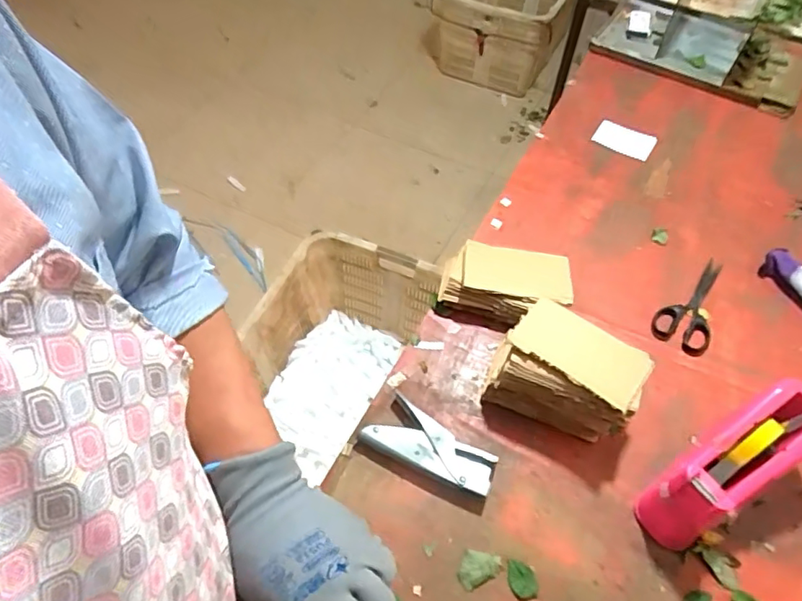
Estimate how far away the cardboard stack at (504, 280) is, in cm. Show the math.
Opposite edges: (441, 277), (573, 300)
Actual size across the line of sight: about 17.7 cm
Apparent size = sqrt((573 - 441)^2 + (300 - 277)^2) = 134 px
Focal length: about 550 px
Depth = focal length * actual size / apparent size = 550 * 17.7 / 134 = 72.6 cm
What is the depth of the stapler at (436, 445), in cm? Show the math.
Opposite edges: (369, 424), (487, 495)
Actual size across the line of sight: about 15.5 cm
Apparent size = sqrt((487 - 369)^2 + (495 - 424)^2) = 138 px
Depth = focal length * actual size / apparent size = 550 * 15.5 / 138 = 61.8 cm
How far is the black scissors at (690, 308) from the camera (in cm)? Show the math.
Opposite edges: (710, 260), (668, 340)
Actual size across the line of sight: about 12.3 cm
Apparent size = sqrt((710 - 668)^2 + (340 - 260)^2) = 90 px
Depth = focal length * actual size / apparent size = 550 * 12.3 / 90 = 75.2 cm
